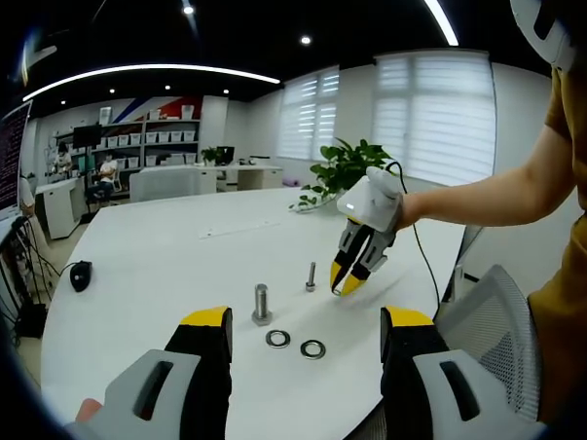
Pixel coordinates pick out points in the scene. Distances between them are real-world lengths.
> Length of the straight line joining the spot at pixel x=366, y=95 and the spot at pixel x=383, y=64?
61.4 cm
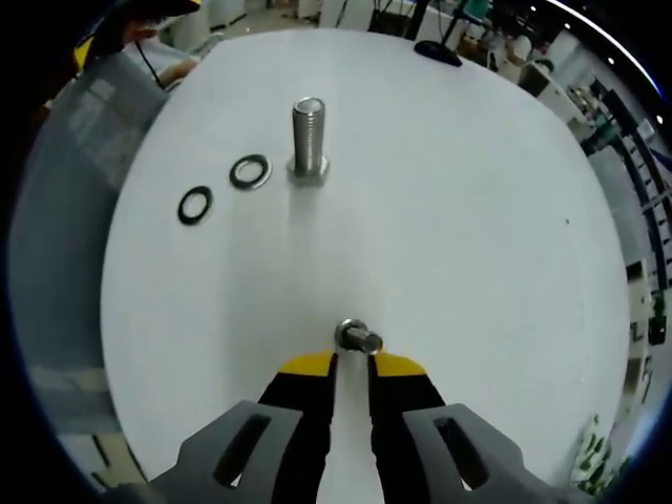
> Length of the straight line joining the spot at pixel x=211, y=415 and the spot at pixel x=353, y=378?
10.7 cm
